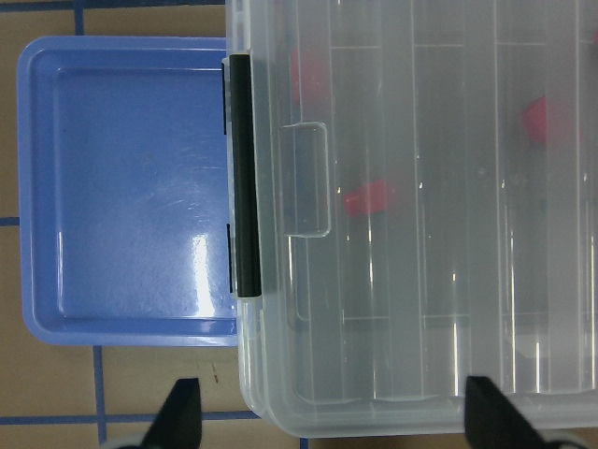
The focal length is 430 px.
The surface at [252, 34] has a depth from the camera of thirty-one centimetres.
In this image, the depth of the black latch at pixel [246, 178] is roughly thirty-two centimetres.
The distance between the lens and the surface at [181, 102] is forty-eight centimetres.
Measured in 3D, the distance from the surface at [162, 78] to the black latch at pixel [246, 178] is twenty-four centimetres.
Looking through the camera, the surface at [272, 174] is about thirty-two centimetres away.
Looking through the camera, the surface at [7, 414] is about fifty centimetres away.
